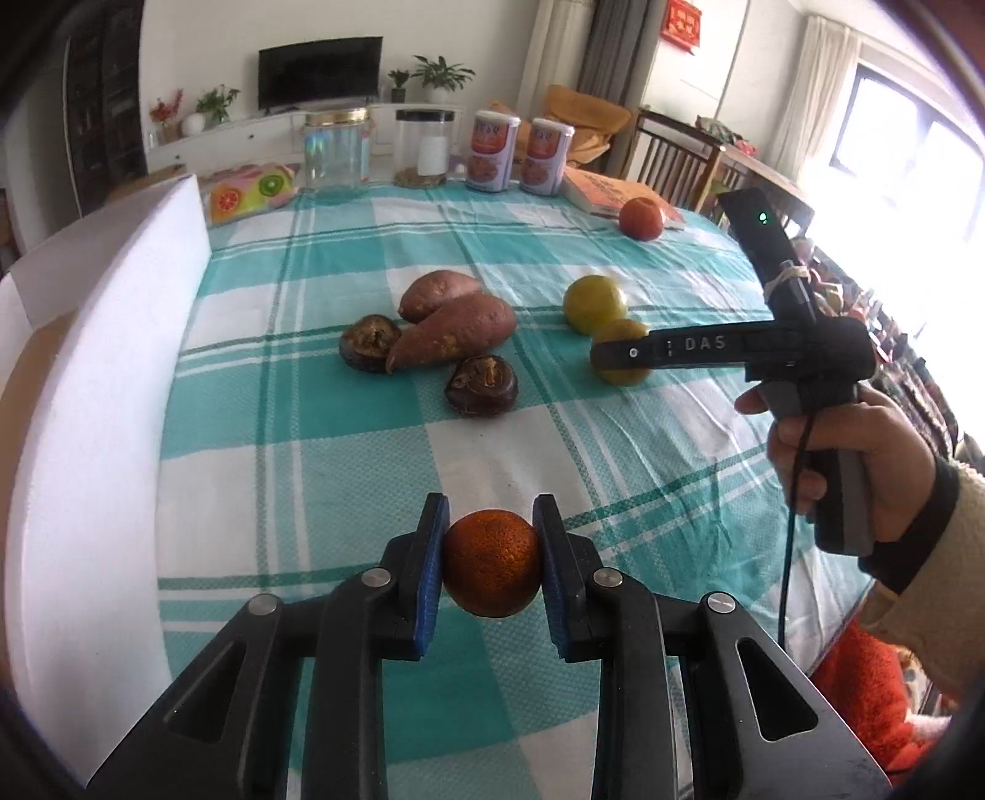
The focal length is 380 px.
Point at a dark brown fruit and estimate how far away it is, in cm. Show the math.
Position in the image: (484, 387)
Opposite edges: (446, 386), (518, 386)
Size in the image = 518 - 446 = 72 px
Actual size ≈ 4.2 cm
Depth = focal length · actual size / size in the image = 380 · 4.2 / 72 = 22.2 cm
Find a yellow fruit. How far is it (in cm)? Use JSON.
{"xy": [593, 301], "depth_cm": 27.2}
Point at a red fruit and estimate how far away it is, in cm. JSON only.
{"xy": [641, 220], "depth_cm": 44.4}
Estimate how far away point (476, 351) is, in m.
0.24
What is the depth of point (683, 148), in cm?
154.9
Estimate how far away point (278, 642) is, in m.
0.05
